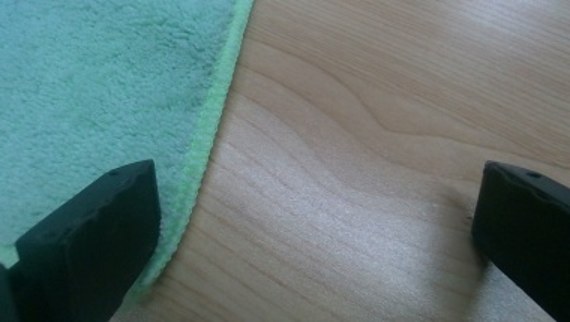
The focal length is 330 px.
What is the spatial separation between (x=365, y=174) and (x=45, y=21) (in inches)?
5.39

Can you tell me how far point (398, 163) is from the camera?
0.107 m

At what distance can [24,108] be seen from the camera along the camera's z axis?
0.372ft

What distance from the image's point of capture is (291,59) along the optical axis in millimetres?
123

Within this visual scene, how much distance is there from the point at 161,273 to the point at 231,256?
2.0cm

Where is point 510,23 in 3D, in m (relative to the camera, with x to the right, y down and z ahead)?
(0.092, -0.056, 0.130)

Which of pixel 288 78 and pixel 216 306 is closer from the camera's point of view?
pixel 216 306

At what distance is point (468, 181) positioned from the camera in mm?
104

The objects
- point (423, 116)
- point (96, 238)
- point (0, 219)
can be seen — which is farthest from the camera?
point (423, 116)

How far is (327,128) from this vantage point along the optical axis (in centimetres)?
11.2

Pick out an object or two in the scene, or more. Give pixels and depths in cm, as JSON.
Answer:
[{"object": "brighter stitched hem", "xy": [215, 102], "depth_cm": 11.4}]

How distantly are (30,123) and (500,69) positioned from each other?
0.170 m

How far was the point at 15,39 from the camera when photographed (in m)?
0.125

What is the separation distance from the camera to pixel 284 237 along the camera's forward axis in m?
0.098

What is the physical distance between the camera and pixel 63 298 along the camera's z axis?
0.180 feet

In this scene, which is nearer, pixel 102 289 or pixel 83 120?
pixel 102 289

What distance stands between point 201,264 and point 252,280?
0.016 meters

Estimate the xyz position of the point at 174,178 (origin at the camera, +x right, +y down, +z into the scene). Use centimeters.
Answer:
(-3.5, 0.6, 10.3)
